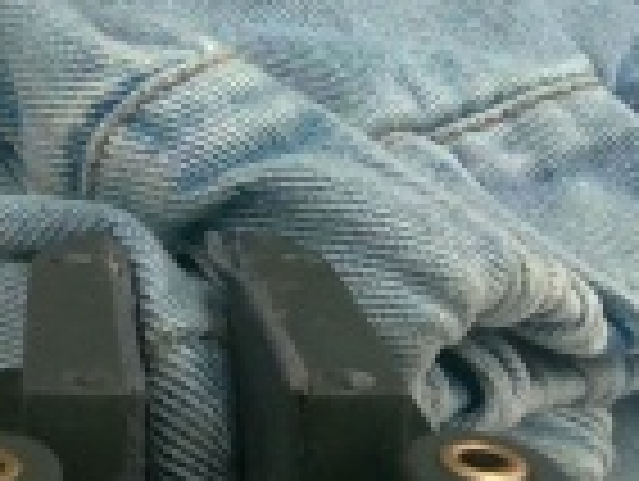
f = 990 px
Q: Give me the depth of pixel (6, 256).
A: 11.4 cm
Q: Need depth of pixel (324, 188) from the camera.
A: 11.6 cm
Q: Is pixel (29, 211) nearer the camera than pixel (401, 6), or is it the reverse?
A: pixel (29, 211)
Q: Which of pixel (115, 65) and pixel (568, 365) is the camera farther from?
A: pixel (568, 365)
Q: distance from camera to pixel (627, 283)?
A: 14.5 cm
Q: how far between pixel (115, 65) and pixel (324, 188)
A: 2.8 cm
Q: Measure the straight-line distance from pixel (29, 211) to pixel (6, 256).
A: 0.7 cm
